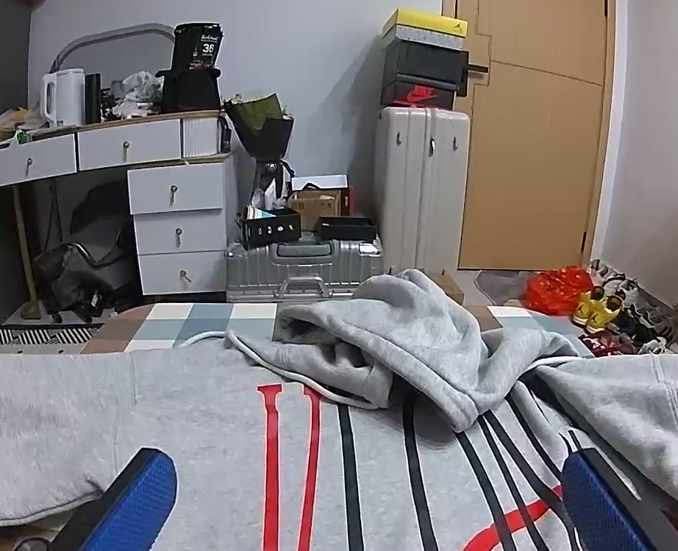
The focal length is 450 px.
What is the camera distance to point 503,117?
190.2 centimetres

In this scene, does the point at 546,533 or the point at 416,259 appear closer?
the point at 546,533

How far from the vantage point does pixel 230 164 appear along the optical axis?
151.8cm

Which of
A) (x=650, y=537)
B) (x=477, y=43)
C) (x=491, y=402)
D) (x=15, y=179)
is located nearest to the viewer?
(x=650, y=537)

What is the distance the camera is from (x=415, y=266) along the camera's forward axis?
1543 millimetres

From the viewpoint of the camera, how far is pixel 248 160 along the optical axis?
1.706 metres

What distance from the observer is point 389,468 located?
0.316 m

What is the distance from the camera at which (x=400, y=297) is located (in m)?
0.505

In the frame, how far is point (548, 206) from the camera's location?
207.2 centimetres

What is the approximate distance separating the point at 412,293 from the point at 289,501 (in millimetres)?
275

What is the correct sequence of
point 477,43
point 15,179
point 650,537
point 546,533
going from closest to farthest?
point 650,537, point 546,533, point 15,179, point 477,43

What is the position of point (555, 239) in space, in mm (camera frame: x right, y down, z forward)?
(1090, -204, 2139)

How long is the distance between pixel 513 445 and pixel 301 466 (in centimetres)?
17.2

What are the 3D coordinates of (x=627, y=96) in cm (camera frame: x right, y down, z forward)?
(142.6, -95.8, 185.7)

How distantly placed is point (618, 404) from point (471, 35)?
6.171 feet

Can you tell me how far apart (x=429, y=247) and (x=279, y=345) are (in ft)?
3.731

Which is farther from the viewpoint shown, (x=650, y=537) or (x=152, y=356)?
(x=152, y=356)

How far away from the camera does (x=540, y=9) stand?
5.694ft

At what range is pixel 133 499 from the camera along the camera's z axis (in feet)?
0.276

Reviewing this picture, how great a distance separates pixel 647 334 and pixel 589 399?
124.9cm

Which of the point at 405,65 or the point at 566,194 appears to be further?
the point at 566,194

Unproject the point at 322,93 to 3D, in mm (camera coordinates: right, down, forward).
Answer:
(-77, -755, 1795)

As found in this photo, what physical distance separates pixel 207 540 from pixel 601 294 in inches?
67.11
